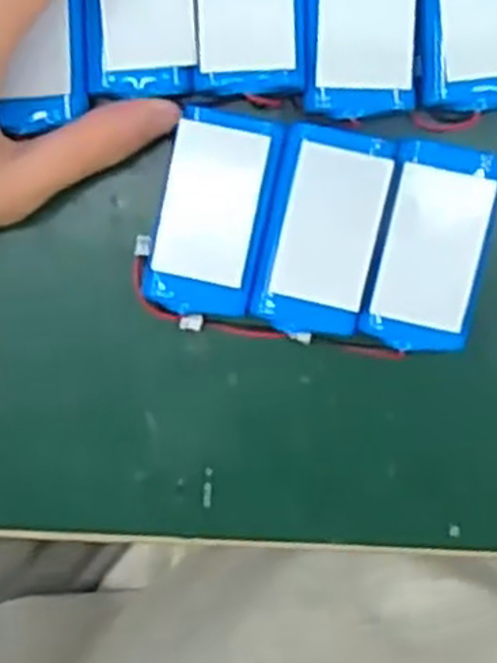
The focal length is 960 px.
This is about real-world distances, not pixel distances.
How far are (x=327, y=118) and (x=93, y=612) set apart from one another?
25.9 cm

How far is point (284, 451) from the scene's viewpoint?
343 mm

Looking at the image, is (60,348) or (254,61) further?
(60,348)

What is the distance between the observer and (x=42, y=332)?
0.346m

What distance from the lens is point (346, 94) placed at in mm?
312

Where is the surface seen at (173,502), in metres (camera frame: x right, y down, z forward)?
(-0.028, 0.062, 0.350)

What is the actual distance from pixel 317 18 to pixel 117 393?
0.482 feet

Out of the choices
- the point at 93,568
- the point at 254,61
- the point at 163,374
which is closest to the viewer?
the point at 254,61

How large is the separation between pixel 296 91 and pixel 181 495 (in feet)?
0.488

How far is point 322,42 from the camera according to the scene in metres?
0.308

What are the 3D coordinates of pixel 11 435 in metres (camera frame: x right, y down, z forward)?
(-0.087, 0.038, 0.351)

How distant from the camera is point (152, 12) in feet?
1.017

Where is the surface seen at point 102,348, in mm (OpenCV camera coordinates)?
(-53, 6, 344)

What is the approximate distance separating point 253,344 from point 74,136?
0.094 m

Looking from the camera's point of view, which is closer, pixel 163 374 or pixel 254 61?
pixel 254 61

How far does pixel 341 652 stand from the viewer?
33.9 cm

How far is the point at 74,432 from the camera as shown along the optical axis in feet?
1.148

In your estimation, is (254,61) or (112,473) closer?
(254,61)

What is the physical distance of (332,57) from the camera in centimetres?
30.9

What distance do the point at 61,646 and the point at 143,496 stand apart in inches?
4.08

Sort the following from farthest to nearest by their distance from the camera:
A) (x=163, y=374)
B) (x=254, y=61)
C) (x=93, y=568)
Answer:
(x=93, y=568) → (x=163, y=374) → (x=254, y=61)

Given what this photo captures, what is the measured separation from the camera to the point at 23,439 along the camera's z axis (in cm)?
35.1

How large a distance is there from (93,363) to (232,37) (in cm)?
12.5
